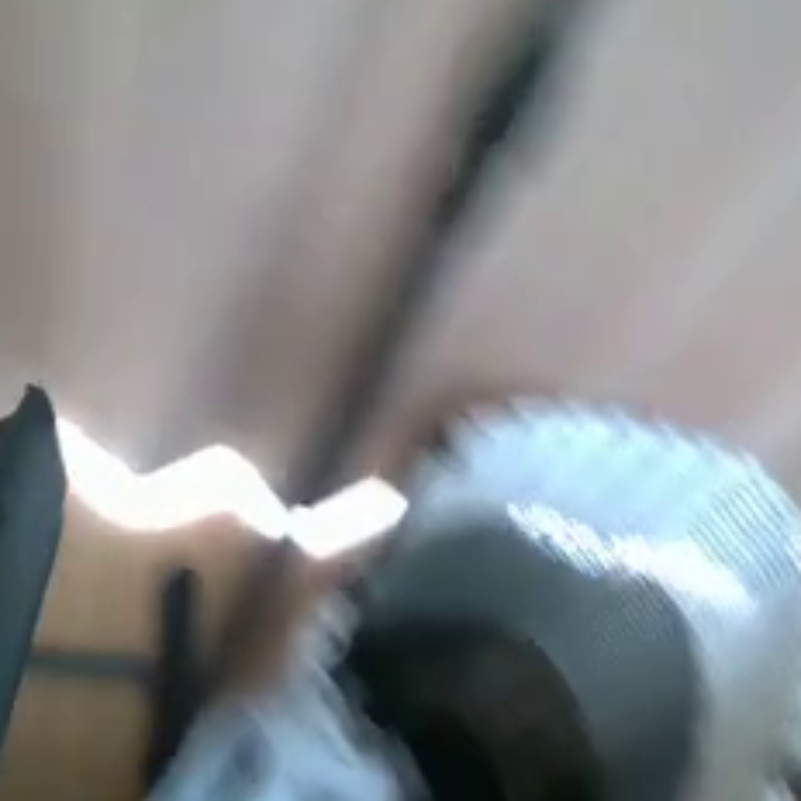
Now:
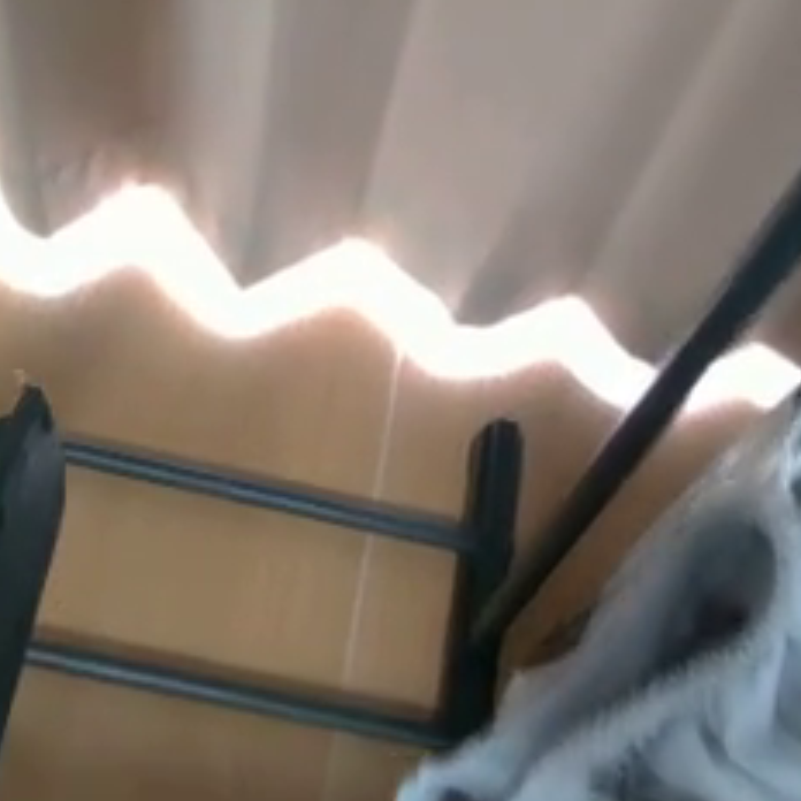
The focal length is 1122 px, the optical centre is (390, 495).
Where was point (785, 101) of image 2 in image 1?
[364, 317]
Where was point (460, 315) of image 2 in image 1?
[133, 468]
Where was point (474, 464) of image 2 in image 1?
[161, 608]
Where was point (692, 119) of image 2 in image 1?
[298, 331]
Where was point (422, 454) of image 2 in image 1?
[118, 603]
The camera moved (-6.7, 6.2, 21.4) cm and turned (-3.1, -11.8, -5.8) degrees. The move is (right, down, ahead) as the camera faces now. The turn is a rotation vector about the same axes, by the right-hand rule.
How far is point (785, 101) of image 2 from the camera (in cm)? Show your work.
In image 1: (364, 317)
Lens distortion: small
Without the rotation = (364, 317) rotated by (3.1, 11.8, 5.8) degrees = (620, 260)
Disparity in x = 620 - 785 = -165 px
Pixels from centre = 620 - 390 = 230 px
Depth = (focal length * move right - pixels from centre * move ahead) / disparity = (1122 * (-6.7) - 230 * 21.4) / (-165) = (-7517.4 - 4922) / (-165) = -12439.4 / (-165) = 75.4 cm
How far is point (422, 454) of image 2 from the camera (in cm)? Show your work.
In image 1: (118, 603)
Lens distortion: small
Without the rotation = (118, 603) rotated by (3.1, 11.8, 5.8) degrees = (348, 524)
Disparity in x = 348 - 422 = -74 px
Pixels from centre = 348 - 390 = -42 px
Depth = (focal length * move right - pixels from centre * move ahead) / disparity = (1122 * (-6.7) - (-42) * 21.4) / (-74) = (-7517.4 - (-898.8)) / (-74) = -6618.6 / (-74) = 89.4 cm
